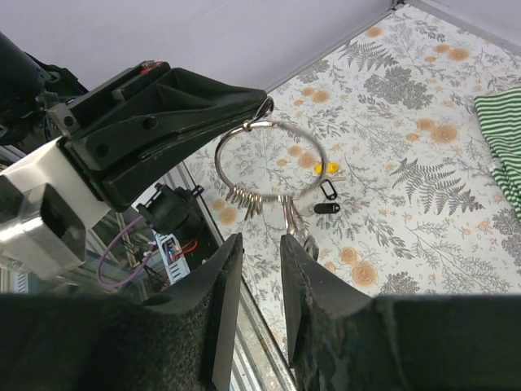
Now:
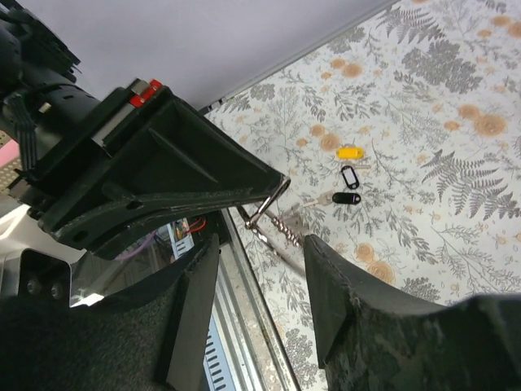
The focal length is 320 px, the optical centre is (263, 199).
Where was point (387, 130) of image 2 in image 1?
[357, 145]
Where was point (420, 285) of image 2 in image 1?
[401, 279]
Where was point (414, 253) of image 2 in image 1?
[393, 251]
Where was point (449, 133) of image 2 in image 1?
[411, 144]
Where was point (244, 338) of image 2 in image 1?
[243, 348]
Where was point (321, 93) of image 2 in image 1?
[295, 118]
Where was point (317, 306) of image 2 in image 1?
on the gripper
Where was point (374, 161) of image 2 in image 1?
[348, 173]
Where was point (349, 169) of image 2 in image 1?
[327, 182]
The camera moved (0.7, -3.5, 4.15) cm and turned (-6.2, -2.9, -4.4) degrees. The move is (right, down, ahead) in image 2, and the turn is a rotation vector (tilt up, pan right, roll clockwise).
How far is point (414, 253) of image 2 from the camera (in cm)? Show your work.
Same point in image 1: (393, 251)
Lens distortion: small
With the camera's turn undone = (393, 251) rotated by (6.2, 2.9, 4.4) degrees = (407, 227)
Parallax in y = 227 - 253 = -26 px
Pixels from centre = 227 - 199 = 28 px
Depth = (focal length * move down - pixels from centre * move ahead) / parallax = (320 * (-3.5) - 28 * 4.15) / (-26) = (-1120 - 116.2) / (-26) = -1236.2 / (-26) = 47.5 cm
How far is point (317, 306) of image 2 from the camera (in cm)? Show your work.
Same point in image 1: it moves with the camera, so can't triangulate
Depth ≈ 11.3 cm
